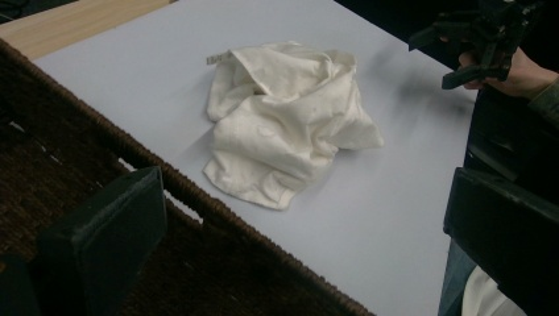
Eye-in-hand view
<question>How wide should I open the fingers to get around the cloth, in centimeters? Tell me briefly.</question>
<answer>I'd estimate 17.9 centimetres.</answer>
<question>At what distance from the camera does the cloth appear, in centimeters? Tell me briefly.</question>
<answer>The camera is 28.7 centimetres from the cloth.</answer>
